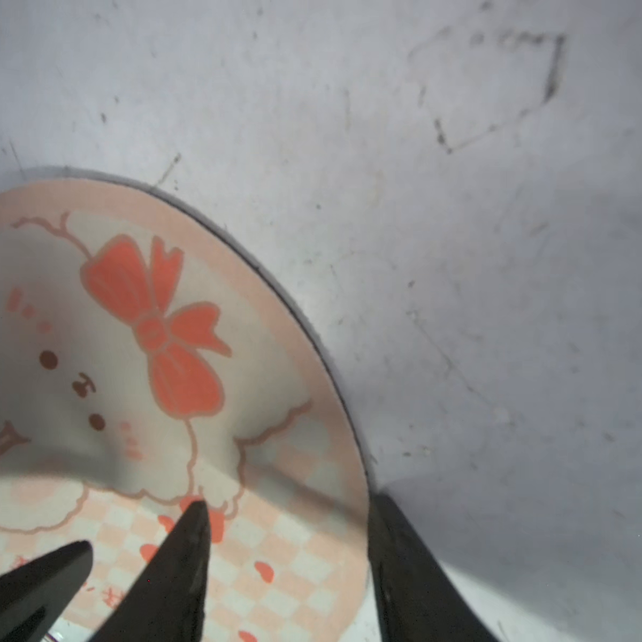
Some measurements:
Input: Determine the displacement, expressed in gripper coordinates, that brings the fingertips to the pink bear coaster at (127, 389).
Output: left 0.048 metres, up 0.021 metres, forward 0.024 metres
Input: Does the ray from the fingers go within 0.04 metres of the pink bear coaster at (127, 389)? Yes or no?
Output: no
